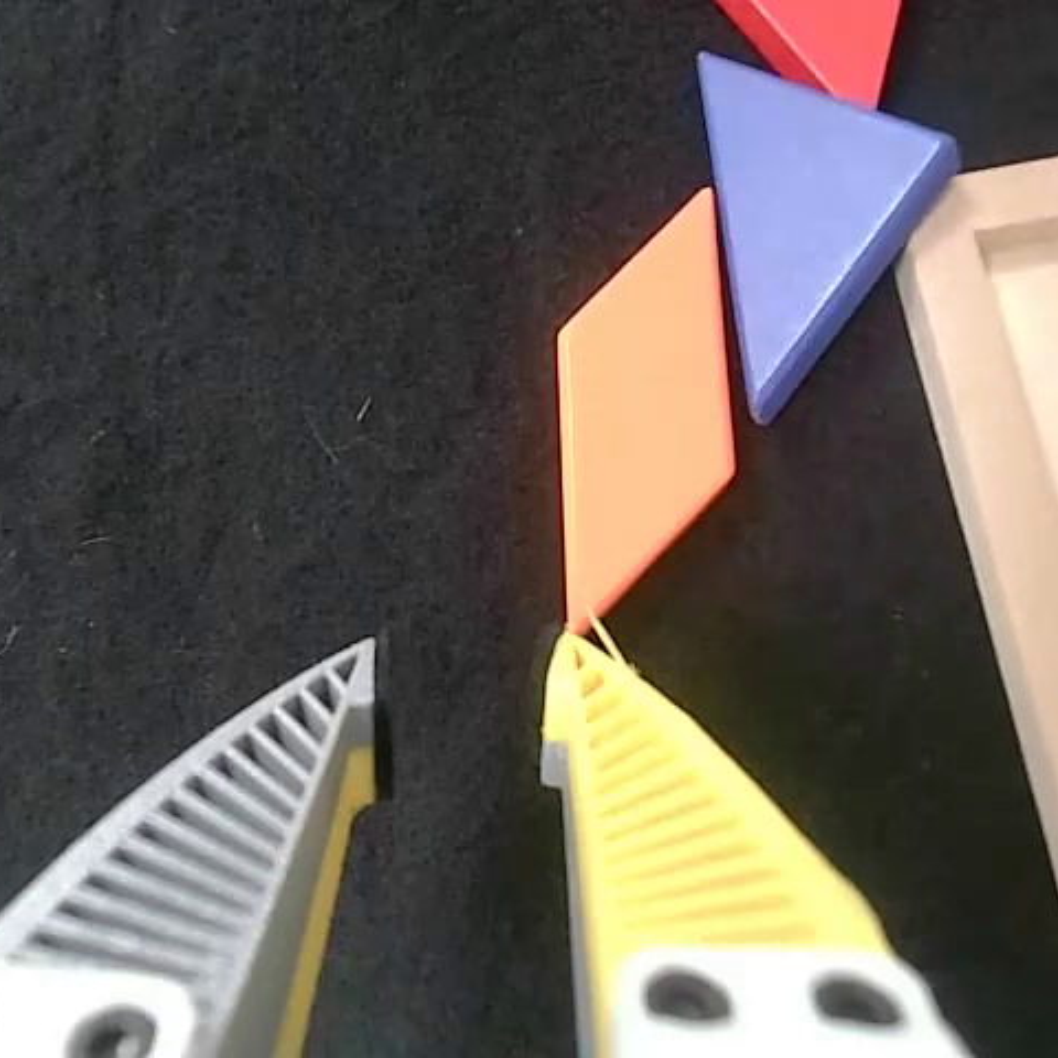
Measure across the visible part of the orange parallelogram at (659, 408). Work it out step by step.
Real size ≈ 2.6 cm
Edge pixels: (559, 413), (731, 406)
Size in pixels = √((731 − 559)² + (413 − 406)²) = 172 px
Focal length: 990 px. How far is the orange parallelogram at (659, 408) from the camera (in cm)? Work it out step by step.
Depth = focal length × real size / size in pixels = 990 × 2.6 / 172 = 15.0 cm
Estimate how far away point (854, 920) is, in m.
0.09
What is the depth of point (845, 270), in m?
0.15
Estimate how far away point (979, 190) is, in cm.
15.5
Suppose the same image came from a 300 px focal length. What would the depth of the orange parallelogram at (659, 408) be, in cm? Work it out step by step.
Depth = focal length × real size / size in pixels = 300 × 2.6 / 172 = 4.5 cm
